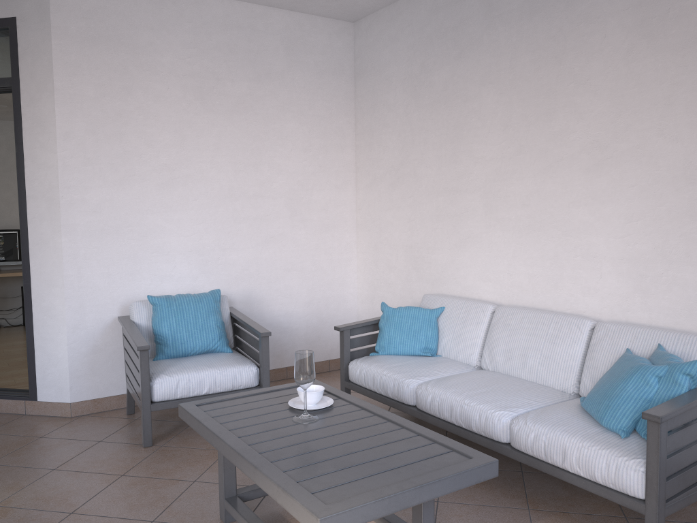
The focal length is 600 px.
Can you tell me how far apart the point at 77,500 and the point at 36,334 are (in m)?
1.56

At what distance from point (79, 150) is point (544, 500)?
11.2 feet

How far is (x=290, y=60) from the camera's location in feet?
15.5

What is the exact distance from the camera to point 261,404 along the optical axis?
272 cm

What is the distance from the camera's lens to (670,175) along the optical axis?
2.87 meters

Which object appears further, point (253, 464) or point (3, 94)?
point (3, 94)

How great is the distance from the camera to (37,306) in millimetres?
3983

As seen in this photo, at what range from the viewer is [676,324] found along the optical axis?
2886 mm

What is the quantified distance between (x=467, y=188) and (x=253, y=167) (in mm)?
1640

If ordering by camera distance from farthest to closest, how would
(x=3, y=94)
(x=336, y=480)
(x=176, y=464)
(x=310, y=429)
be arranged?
(x=3, y=94)
(x=176, y=464)
(x=310, y=429)
(x=336, y=480)

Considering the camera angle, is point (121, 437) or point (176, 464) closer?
point (176, 464)

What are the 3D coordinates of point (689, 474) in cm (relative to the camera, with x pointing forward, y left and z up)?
(227, -128, -80)

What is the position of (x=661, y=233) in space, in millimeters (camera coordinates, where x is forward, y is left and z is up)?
(2923, -1518, 137)

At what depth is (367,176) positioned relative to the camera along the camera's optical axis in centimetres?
497

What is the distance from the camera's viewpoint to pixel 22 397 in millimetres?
4060

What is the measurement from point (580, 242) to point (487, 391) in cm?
98

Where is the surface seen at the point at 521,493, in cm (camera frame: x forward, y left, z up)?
(283, -81, -109)

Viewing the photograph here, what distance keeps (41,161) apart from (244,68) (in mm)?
1568

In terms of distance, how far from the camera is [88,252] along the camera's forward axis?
4.00 meters

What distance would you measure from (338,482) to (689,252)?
78.7 inches

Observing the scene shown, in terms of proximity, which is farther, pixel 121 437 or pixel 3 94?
pixel 3 94

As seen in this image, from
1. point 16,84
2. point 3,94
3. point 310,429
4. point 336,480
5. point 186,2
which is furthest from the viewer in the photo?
point 3,94

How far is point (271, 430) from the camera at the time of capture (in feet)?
7.82
